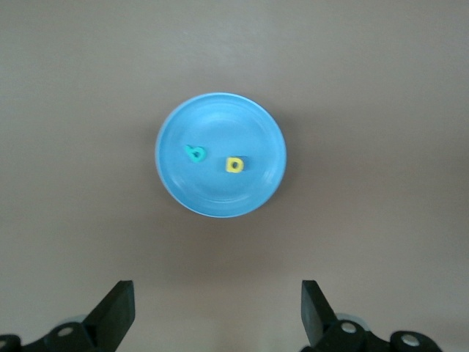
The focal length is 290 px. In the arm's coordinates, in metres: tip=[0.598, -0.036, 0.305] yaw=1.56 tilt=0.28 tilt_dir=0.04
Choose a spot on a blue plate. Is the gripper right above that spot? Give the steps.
Blue plate: pixel (220, 152)
Going straight down, the gripper lands at: (226, 149)
Offset right in the image ~ -0.009 m
Offset up in the image ~ -0.004 m
Image right, in the arm's axes = (cos(yaw), sin(yaw)) = (cos(1.56), sin(1.56)) = (0.011, 1.000)
Image up, in the arm's axes = (-sin(yaw), cos(yaw)) = (-1.000, 0.011)
Move = offset right * image right + offset up * image up = -0.009 * (0.011, 1.000) + (-0.004) * (-1.000, 0.011) = (0.004, -0.009) m
Goal = tip + move = (0.598, -0.036) + (0.004, -0.009) = (0.602, -0.045) m
Distance to move = sqrt(0.004**2 + (-0.009)**2) = 0.010 m
Lined up (within 0.02 m)? 0.010 < 0.02, so yes
